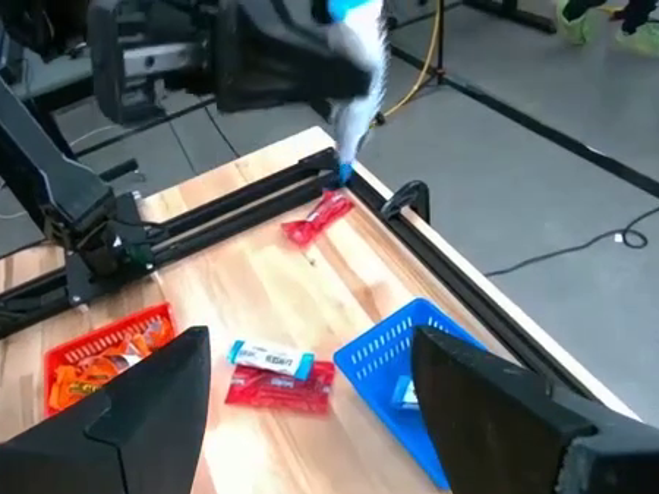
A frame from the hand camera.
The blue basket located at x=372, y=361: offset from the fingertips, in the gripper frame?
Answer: You'd move 3.5 in right, 8.2 in down and 12.8 in forward.
